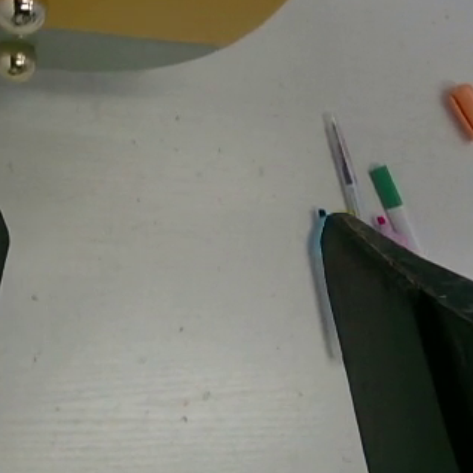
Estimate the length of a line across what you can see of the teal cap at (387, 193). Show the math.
Real size ≈ 3.0 cm
Opposite edges: (377, 168), (394, 207)
Apparent size = √((394 - 377)² + (207 - 168)²) = 43 px
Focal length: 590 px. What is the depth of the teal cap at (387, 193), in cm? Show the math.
Depth = focal length · real size / apparent size = 590 · 3.0 / 43 = 41.2 cm
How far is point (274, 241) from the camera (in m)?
0.400
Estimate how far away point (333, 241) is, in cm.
13.9
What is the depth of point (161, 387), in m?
0.366
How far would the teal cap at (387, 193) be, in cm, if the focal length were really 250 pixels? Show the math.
Depth = focal length · real size / apparent size = 250 · 3.0 / 43 = 17.4 cm
